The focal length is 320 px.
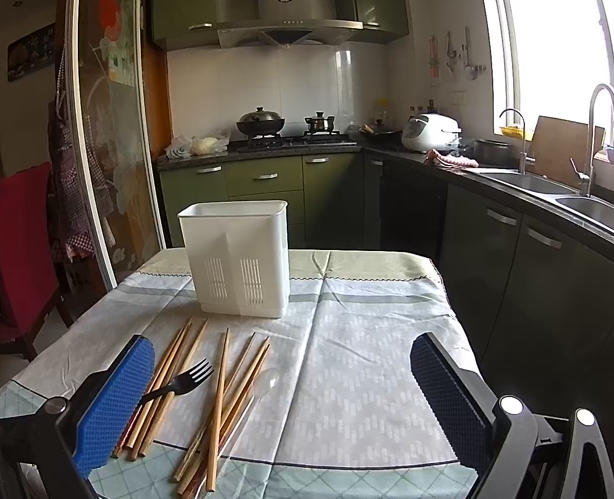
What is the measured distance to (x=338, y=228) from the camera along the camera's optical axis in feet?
6.84

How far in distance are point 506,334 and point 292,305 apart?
787mm

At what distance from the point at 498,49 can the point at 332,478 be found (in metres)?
1.92

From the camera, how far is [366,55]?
84.54 inches

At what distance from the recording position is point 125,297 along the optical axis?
495mm

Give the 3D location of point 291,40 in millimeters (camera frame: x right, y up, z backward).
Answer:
(-74, 1435, -1824)

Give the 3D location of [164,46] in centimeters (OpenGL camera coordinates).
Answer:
(-95.1, 141.8, -168.7)

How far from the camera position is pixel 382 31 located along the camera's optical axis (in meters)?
1.77

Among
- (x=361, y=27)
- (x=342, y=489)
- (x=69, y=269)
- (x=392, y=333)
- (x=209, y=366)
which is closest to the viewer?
(x=342, y=489)

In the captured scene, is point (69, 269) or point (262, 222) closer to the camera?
point (262, 222)

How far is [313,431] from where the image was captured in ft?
0.88

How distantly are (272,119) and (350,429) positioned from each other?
1.90 metres

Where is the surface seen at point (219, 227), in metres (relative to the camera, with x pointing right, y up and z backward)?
(-0.111, 0.029, -0.389)

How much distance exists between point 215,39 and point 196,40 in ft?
0.42

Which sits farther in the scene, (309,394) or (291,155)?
(291,155)

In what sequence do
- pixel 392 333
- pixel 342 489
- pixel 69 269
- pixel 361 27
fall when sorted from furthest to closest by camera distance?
1. pixel 69 269
2. pixel 361 27
3. pixel 392 333
4. pixel 342 489

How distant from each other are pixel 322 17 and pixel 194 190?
167.0cm

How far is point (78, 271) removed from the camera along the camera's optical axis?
182.4 cm

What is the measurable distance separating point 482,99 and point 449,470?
1.80 meters

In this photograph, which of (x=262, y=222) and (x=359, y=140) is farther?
(x=359, y=140)

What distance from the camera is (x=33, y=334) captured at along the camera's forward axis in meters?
0.83

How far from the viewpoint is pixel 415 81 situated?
6.260ft

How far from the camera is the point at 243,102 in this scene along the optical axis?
6.948 ft
